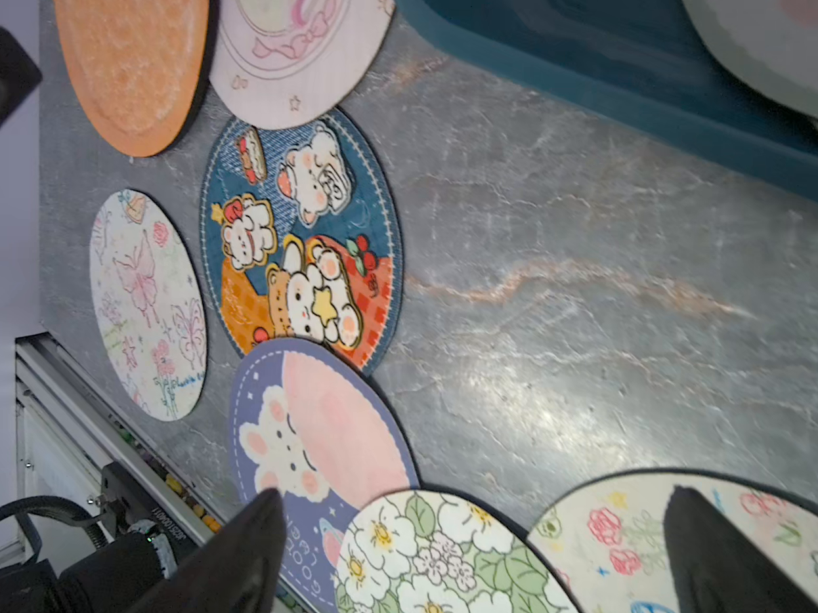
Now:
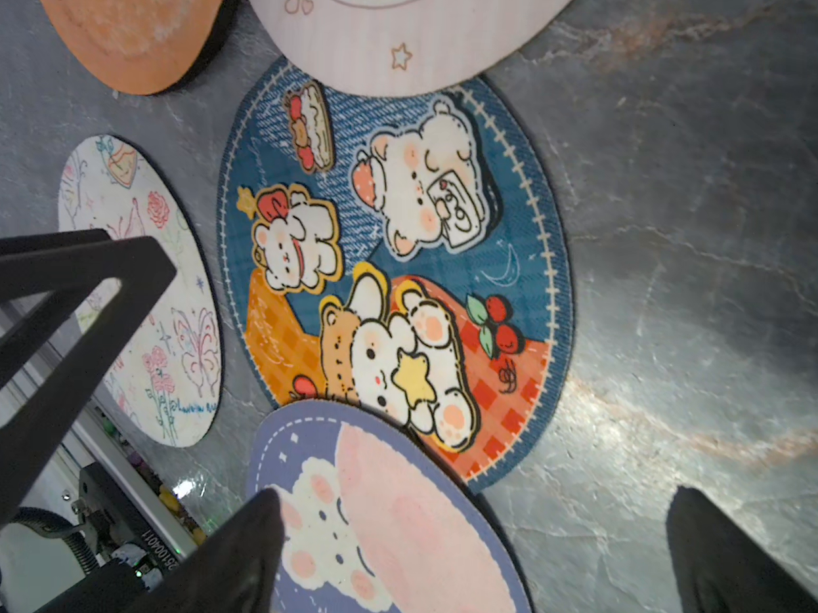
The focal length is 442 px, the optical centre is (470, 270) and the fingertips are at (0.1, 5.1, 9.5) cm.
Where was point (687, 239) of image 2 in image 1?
[445, 176]
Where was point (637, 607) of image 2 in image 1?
[464, 423]
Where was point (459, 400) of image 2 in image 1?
[350, 311]
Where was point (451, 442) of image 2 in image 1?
[349, 342]
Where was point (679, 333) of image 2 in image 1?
[452, 231]
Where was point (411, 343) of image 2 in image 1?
[320, 281]
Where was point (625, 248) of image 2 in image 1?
[419, 189]
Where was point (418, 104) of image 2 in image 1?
[307, 128]
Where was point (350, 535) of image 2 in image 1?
[298, 443]
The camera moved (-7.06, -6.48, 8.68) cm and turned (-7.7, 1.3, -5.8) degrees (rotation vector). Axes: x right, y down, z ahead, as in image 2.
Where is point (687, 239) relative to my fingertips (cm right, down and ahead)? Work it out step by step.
In image 1: (445, 176)
Lens distortion: small
Corrected for the turn = (445, 176) rotated by (7.7, -1.3, 5.8) degrees = (447, 109)
Shift in x = 447 − 687 = -240 px
Pixels from centre = 447 − 470 = -23 px
Depth = (focal length × move right − pixels from centre × move ahead) ÷ shift = (442 × (-7.06) − (-23) × 8.68) ÷ (-240) = (-3120.52 − (-199.64)) ÷ (-240) = -2920.88 ÷ (-240) = 12.2 cm
Right of the camera = (x − centre x) × depth ÷ focal length = (687 − 470) × 12.2 ÷ 442 = 6.0 cm
Down from the camera = (y − centre y) × depth ÷ focal length = (239 − 270) × 12.2 ÷ 442 = -0.9 cm
Offset = (right, down, depth) − fingertips = (6.0, -0.9, 12.2) − (0.1, 5.1, 9.5) = (5.9, -6.0, 2.7) cm
Between the fingers? no
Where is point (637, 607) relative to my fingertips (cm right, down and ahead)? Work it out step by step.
In image 1: (464, 423)
Lens distortion: small
Corrected for the turn = (464, 423) rotated by (7.7, -1.3, 5.8) degrees = (442, 357)
Shift in y = 357 − 607 = -250 px
Pixels from centre = 357 − 270 = 87 px
Depth = (focal length × move down − pixels from centre × move ahead) ÷ shift = (442 × (-6.48) − 87 × 8.68) ÷ (-250) = (-2864.16 − 755.16) ÷ (-250) = -3619.32 ÷ (-250) = 14.5 cm
Right of the camera ≈ 5.5 cm
Down from the camera ≈ 10.4 cm
Offset = (right, down, depth) − fingertips = (5.5, 10.4, 14.5) − (0.1, 5.1, 9.5) = (5.4, 5.3, 5.0) cm
Between the fingers? no
